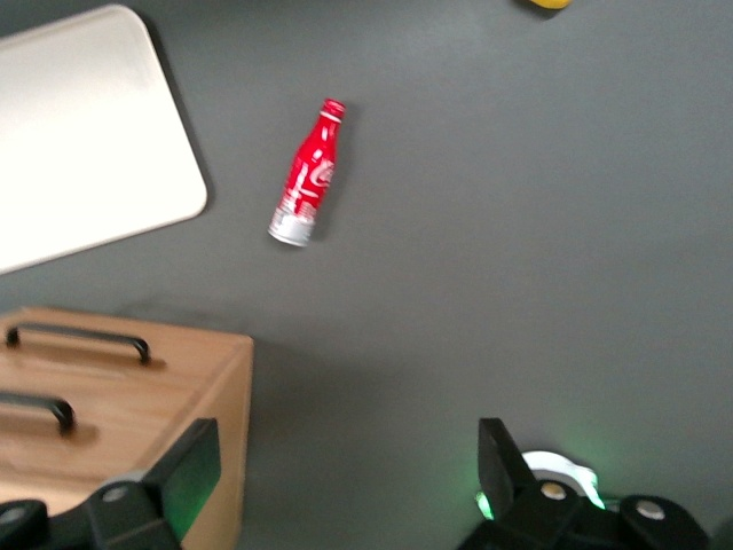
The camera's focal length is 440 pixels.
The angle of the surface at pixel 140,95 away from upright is 90 degrees.
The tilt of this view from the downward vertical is 14 degrees.
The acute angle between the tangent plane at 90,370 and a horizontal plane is 89 degrees.
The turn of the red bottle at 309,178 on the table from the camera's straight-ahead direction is 20 degrees.
